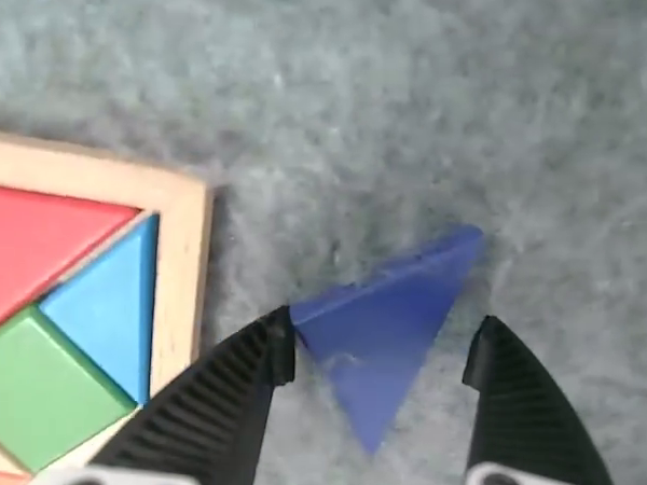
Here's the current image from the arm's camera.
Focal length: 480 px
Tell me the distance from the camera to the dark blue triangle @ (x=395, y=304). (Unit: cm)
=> about 11.4 centimeters
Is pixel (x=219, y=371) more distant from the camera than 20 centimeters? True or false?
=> false
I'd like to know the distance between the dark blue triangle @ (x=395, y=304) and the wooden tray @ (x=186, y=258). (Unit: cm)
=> about 4.9 centimeters
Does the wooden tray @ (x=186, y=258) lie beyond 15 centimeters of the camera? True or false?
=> false
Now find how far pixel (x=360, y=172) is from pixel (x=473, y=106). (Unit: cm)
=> about 2.8 centimeters
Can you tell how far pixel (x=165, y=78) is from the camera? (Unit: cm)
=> about 10.7 centimeters
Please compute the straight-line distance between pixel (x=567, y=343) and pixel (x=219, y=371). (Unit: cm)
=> about 8.6 centimeters
